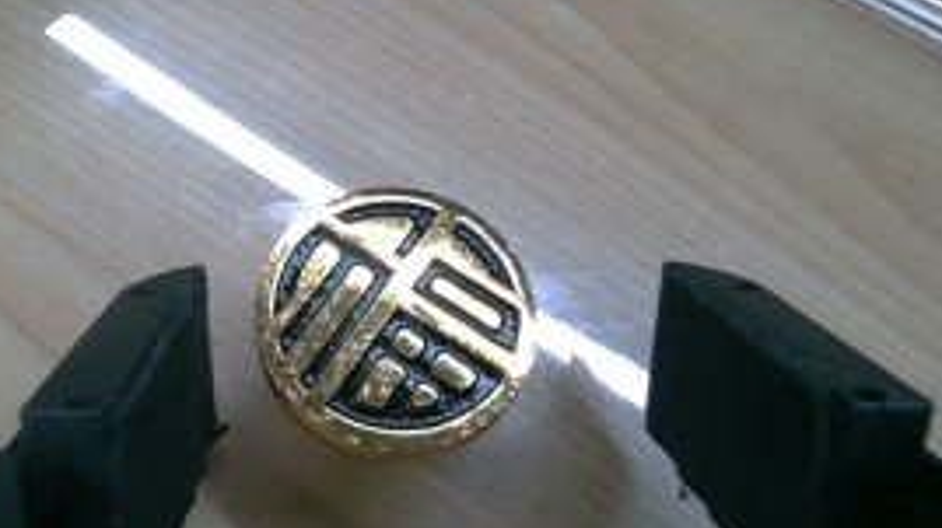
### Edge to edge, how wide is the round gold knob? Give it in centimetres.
4.0

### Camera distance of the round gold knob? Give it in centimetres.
11.2

